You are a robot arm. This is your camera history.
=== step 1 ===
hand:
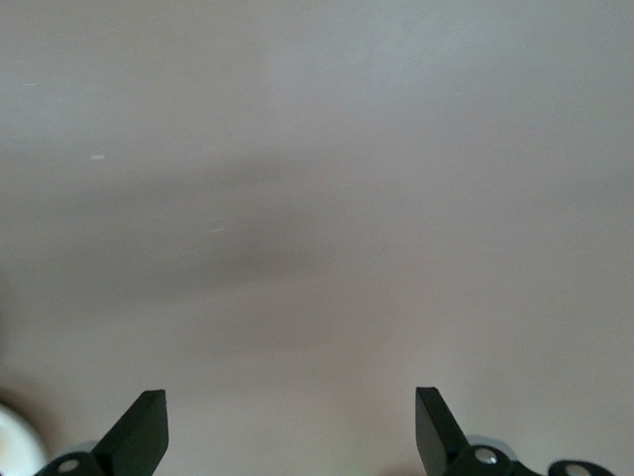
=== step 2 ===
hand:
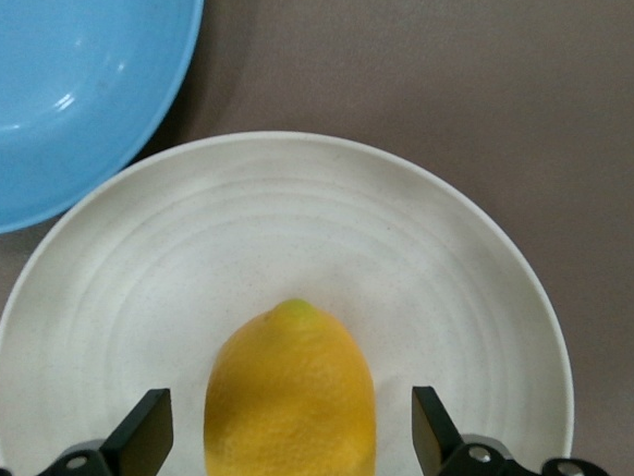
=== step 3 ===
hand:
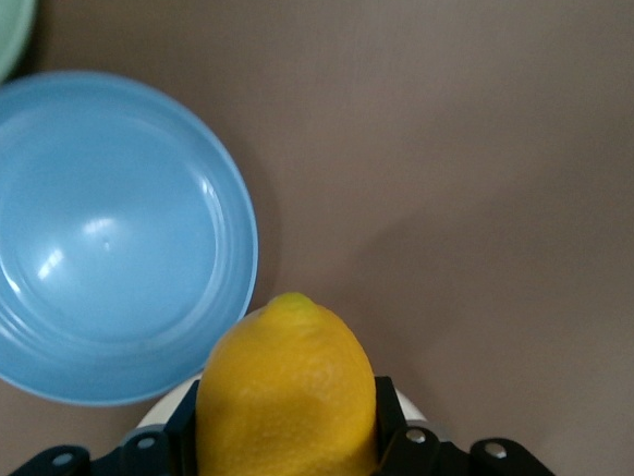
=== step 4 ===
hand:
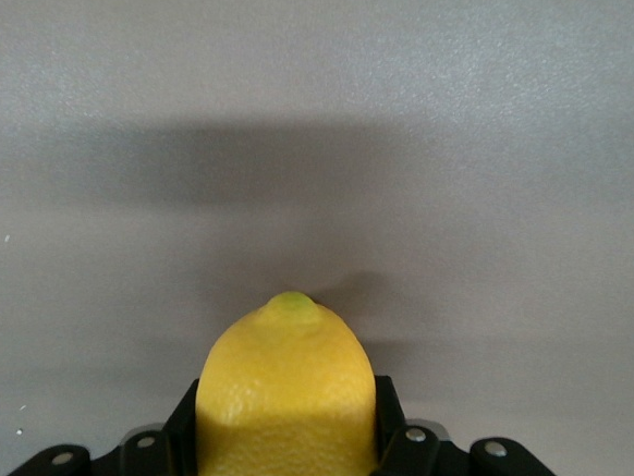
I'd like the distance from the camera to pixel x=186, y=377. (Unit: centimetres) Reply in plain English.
Pixel x=186, y=377 appears at a camera distance of 18.7 cm.
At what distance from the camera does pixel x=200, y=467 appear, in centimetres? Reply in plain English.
In camera coordinates, pixel x=200, y=467 has a depth of 12.5 cm.
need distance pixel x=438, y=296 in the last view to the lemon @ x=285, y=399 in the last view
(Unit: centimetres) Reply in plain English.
As the crow flies, pixel x=438, y=296 in the last view to the lemon @ x=285, y=399 in the last view is 7.4 cm.
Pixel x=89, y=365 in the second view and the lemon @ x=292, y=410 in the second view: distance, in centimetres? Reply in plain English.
The distance from pixel x=89, y=365 in the second view to the lemon @ x=292, y=410 in the second view is 9.8 cm.
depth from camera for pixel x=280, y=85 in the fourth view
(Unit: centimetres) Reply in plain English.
The picture puts pixel x=280, y=85 in the fourth view at a depth of 14.8 cm.
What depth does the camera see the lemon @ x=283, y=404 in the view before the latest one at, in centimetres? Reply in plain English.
By my estimate, the lemon @ x=283, y=404 in the view before the latest one is 11.6 cm from the camera.
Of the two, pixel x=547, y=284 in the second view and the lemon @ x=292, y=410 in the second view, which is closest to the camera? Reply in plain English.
Out of pixel x=547, y=284 in the second view and the lemon @ x=292, y=410 in the second view, closest to the camera is the lemon @ x=292, y=410 in the second view.
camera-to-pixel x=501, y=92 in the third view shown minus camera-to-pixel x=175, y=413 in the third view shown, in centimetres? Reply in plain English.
Pixel x=501, y=92 in the third view shown is farther from the camera than pixel x=175, y=413 in the third view shown by 13.7 cm.
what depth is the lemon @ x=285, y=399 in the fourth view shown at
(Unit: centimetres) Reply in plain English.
The lemon @ x=285, y=399 in the fourth view shown has a depth from the camera of 12.2 cm.
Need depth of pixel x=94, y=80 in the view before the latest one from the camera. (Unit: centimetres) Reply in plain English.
Pixel x=94, y=80 in the view before the latest one appears at a camera distance of 23.3 cm.
